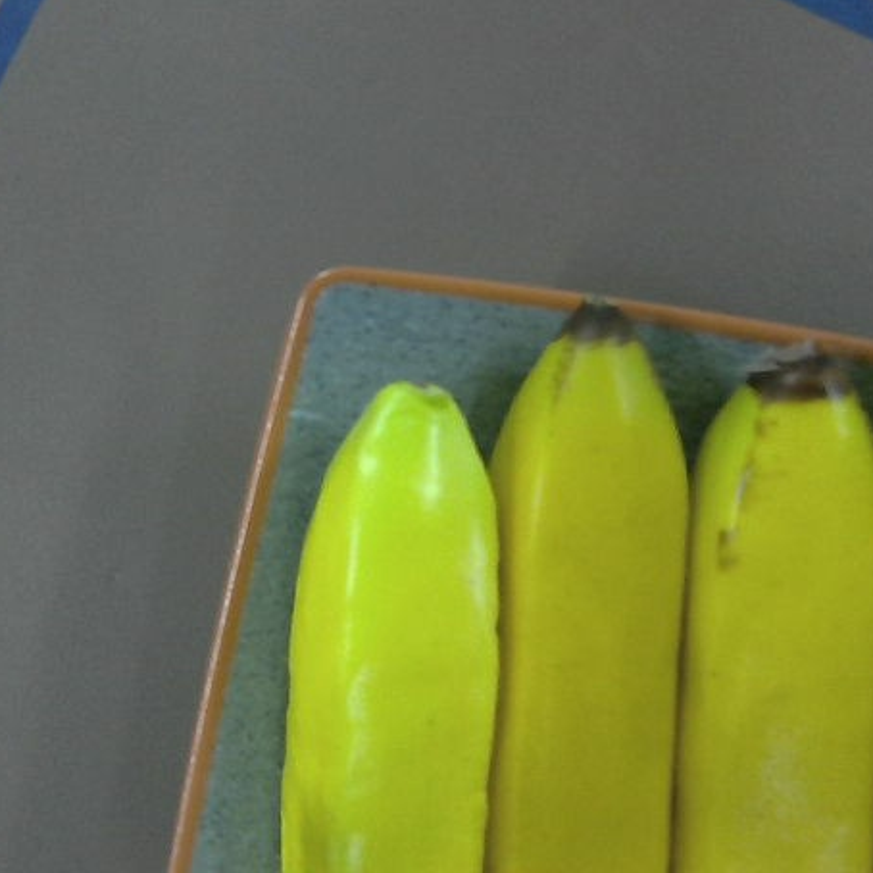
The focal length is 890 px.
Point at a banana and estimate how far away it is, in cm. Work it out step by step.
Location: (589, 458)
Edges: (501, 587), (682, 588)
Size in the image = √((682 - 501)² + (588 - 587)²) = 181 px
Real size ≈ 3.2 cm
Depth = focal length × real size / size in the image = 890 × 3.2 / 181 = 15.7 cm
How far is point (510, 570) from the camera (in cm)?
15.7
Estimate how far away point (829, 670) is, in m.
0.150
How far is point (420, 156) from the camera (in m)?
0.232
